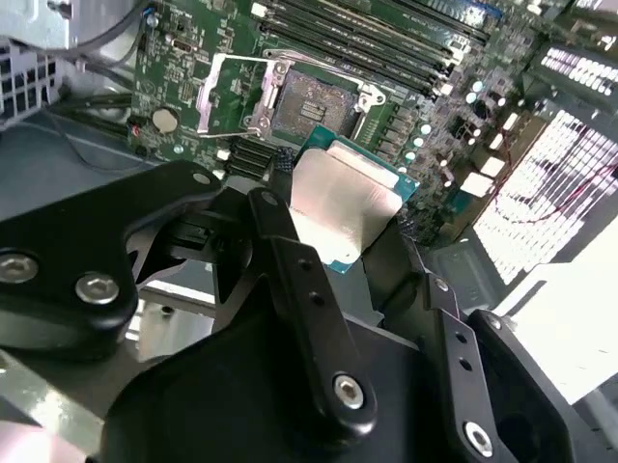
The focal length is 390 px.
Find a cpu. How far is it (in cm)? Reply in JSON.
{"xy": [352, 188], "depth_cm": 14.2}
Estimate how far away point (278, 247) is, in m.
0.088
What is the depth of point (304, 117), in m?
0.316
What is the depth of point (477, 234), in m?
0.324
